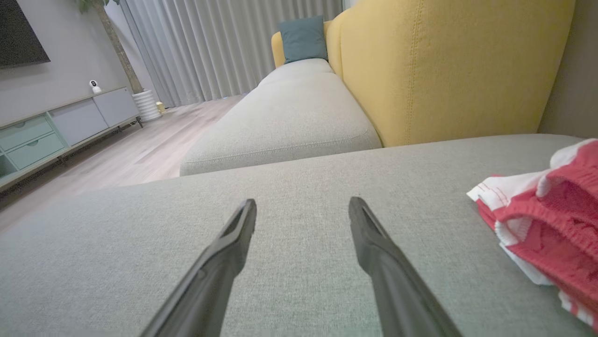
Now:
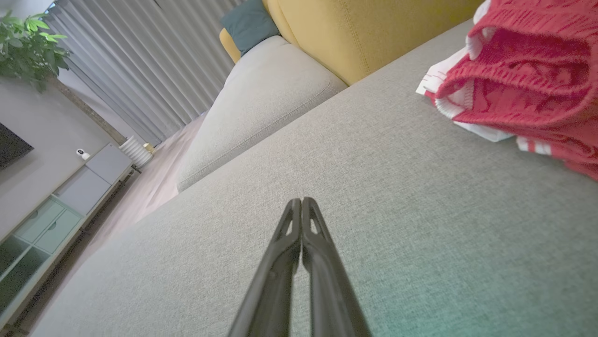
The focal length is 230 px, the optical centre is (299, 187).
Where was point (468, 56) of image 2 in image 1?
[535, 190]
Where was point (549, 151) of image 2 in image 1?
[591, 323]
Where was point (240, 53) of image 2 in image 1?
[284, 60]
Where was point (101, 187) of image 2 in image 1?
[97, 125]
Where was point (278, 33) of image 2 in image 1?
[326, 58]
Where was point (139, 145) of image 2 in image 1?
[152, 101]
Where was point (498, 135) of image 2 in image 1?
[541, 279]
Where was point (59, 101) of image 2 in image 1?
[95, 28]
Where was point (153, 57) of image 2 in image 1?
[202, 28]
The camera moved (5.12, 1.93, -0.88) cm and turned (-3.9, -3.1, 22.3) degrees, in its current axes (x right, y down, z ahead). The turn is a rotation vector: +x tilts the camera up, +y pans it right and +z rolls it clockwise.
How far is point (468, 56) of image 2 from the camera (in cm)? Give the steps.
Same point in image 1: (535, 190)
Lens distortion: too large to triangulate
Estimated depth ≈ 17.2 cm
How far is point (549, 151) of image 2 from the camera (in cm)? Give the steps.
Same point in image 1: (591, 323)
Lens distortion: too large to triangulate
Estimated depth ≈ 12.2 cm
